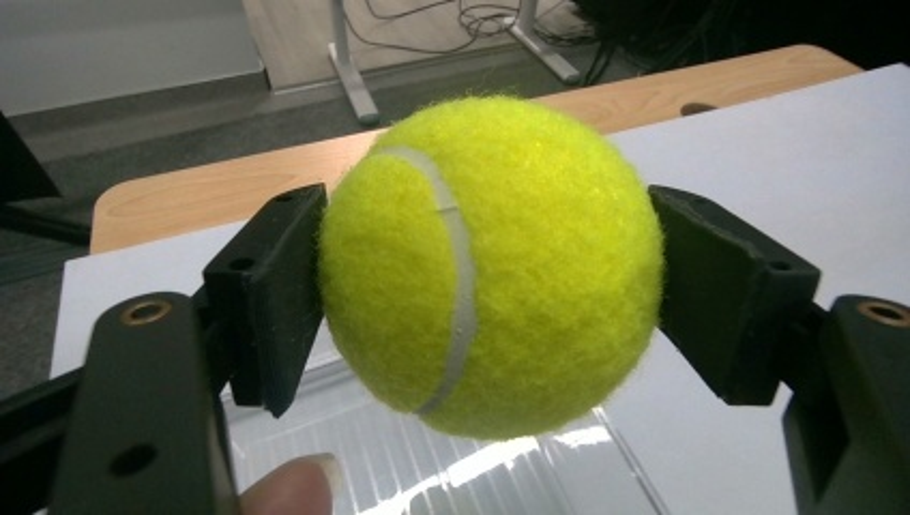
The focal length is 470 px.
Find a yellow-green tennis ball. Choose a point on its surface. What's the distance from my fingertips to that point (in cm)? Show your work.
Where the fingertips would meet: pixel (475, 237), depth ≈ 10.8 cm
Yellow-green tennis ball: pixel (490, 243), depth ≈ 8.1 cm
Forward = object depth - fingertip depth = 8.1 - 10.8 = -2.7 cm
Right of the fingertips ≈ 0.1 cm
Down from the fingertips ≈ 0.2 cm
Total distance = sqrt(forward^2 + right^2 + down^2) = sqrt((-2.7)^2 + 0.1^2 + 0.2^2) = 2.7 cm
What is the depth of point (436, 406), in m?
0.091
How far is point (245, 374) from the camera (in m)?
0.081
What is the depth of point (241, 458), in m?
0.222
